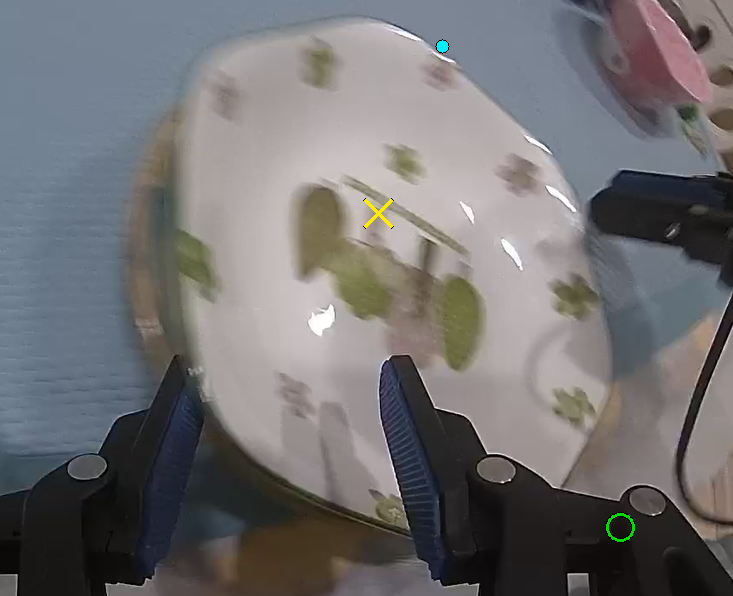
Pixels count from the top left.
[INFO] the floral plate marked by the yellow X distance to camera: 17.3 cm
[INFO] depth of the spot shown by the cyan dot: 26.7 cm
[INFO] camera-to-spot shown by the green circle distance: 7.2 cm
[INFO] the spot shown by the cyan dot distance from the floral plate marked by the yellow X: 15.2 cm
